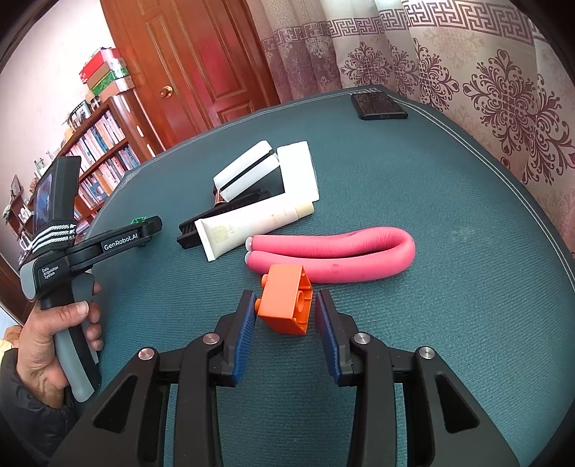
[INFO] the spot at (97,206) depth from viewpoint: 115.1 cm
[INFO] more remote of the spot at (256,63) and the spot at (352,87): the spot at (256,63)
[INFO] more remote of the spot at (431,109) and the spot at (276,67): the spot at (276,67)
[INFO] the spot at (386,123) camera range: 26.4 cm
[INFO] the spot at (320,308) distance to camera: 10.0 cm
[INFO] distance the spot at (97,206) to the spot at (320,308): 173.7 cm
